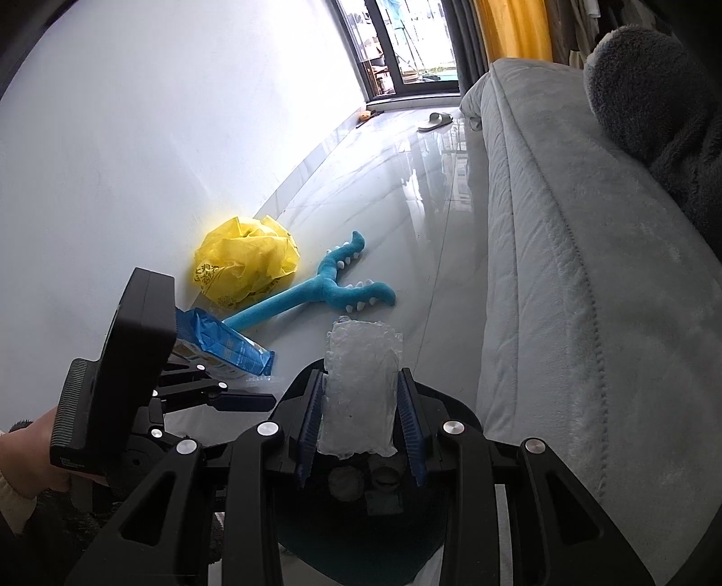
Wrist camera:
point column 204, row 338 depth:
47.6 centimetres.
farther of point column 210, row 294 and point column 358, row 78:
Point column 358, row 78.
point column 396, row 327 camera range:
63.3 centimetres.
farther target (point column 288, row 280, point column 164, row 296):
Point column 288, row 280.
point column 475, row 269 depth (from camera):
66.0 centimetres.
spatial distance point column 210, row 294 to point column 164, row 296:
72.5 centimetres.
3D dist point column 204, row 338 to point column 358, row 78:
205.7 centimetres.
